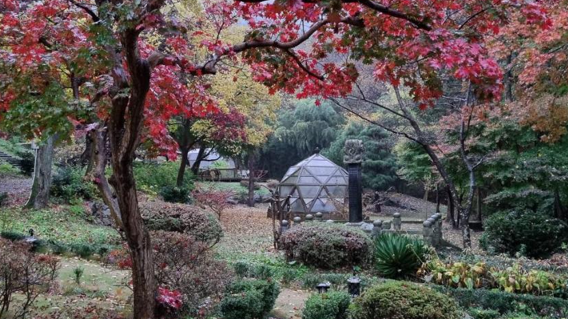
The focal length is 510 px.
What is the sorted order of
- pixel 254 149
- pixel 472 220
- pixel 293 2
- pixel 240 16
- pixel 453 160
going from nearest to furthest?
pixel 293 2
pixel 240 16
pixel 453 160
pixel 472 220
pixel 254 149

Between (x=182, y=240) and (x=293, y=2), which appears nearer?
(x=293, y=2)

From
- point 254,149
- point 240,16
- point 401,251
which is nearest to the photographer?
point 240,16

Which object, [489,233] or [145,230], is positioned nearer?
[145,230]

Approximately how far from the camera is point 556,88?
11.0m

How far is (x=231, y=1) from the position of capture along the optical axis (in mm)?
7697

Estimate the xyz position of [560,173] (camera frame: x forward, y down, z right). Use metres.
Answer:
(12.46, 0.35, 6.97)

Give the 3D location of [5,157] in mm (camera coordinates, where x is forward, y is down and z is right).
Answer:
(25623, -116, -13375)

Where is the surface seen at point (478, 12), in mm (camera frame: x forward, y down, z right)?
(4179, -1238, 1642)

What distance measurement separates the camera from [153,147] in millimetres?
6416

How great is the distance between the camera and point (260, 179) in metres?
34.2

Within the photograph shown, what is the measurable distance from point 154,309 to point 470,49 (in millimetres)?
3481

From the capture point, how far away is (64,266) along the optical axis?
860 centimetres

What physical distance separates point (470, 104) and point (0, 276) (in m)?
10.4

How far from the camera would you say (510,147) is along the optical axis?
14582 millimetres

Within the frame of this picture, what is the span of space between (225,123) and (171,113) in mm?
13564

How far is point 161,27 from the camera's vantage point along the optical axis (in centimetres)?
397

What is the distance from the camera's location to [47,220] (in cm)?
1260

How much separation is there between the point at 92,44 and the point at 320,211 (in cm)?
1670

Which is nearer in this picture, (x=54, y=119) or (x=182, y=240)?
(x=54, y=119)

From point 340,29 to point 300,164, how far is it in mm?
17714

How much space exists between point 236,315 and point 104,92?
2.66 metres

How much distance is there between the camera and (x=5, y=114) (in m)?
5.27
